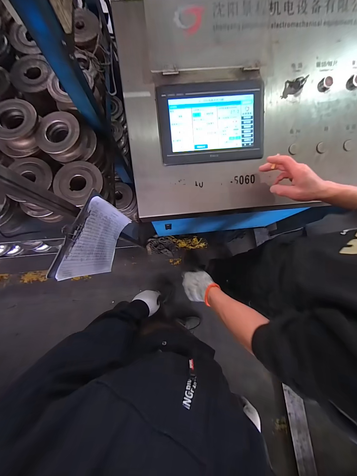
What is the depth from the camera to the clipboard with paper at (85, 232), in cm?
52.8
